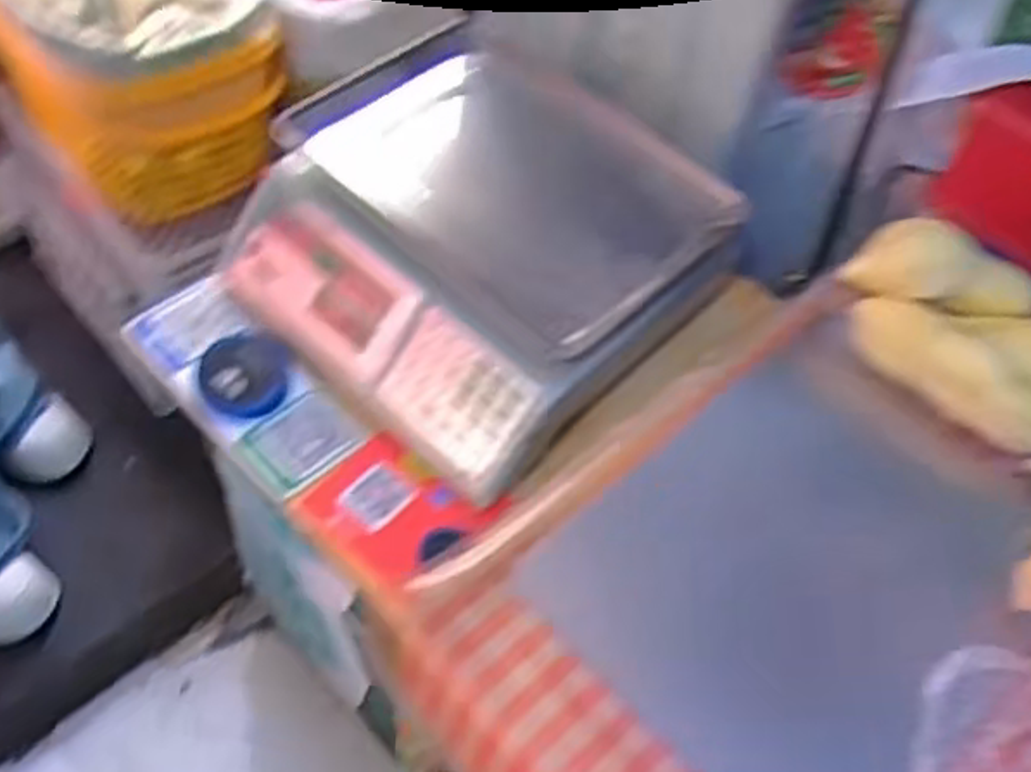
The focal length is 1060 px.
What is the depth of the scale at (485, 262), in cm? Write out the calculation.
Opposite edges: (312, 96), (618, 382)
Physical size ≈ 35.3 cm
Size in pixels = √((618 - 312)² + (382 - 96)²) = 419 px
Distance = focal length × physical size / size in pixels = 1060 × 35.3 / 419 = 89.3 cm
